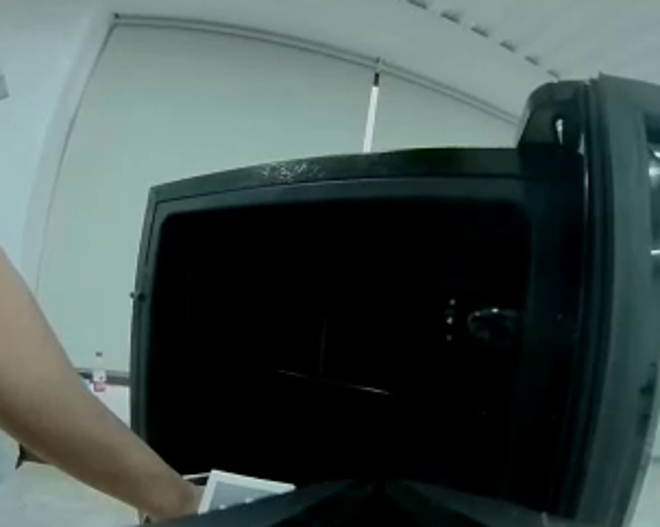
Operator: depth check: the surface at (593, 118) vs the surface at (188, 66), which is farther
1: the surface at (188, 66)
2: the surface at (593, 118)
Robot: 1
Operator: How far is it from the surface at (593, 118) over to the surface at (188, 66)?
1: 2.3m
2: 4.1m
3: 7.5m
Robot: 1
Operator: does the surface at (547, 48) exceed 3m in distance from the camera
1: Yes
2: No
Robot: 2
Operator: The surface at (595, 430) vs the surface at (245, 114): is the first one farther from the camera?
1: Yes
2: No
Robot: 2
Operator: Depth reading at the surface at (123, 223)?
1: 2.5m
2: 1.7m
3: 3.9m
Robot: 2
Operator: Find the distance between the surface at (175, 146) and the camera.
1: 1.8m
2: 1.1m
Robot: 1
